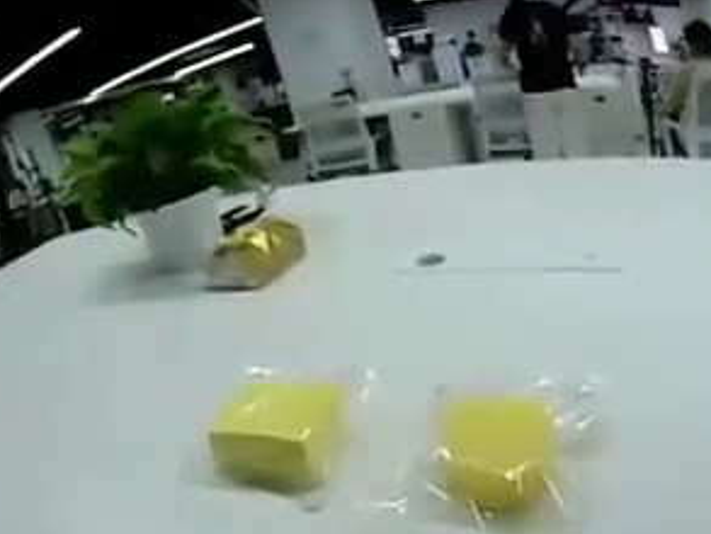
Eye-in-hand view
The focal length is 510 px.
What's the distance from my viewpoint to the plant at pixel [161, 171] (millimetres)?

745 mm

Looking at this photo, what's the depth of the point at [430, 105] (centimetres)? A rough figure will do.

315 cm

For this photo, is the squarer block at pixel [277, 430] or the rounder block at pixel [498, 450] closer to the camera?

The rounder block

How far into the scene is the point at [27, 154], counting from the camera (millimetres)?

4483 mm

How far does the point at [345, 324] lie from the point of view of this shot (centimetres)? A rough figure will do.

56 cm

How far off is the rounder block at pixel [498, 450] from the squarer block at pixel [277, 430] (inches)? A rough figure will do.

6 in

